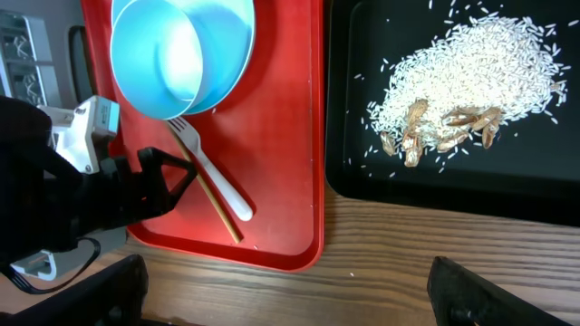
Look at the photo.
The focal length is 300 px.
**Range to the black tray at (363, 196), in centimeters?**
27.9

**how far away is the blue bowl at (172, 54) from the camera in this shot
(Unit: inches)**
13.5

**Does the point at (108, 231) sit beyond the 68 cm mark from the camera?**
No.

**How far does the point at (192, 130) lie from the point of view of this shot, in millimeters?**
355

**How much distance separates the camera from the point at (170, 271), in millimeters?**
436

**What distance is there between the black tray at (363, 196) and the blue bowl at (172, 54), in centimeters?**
26.7

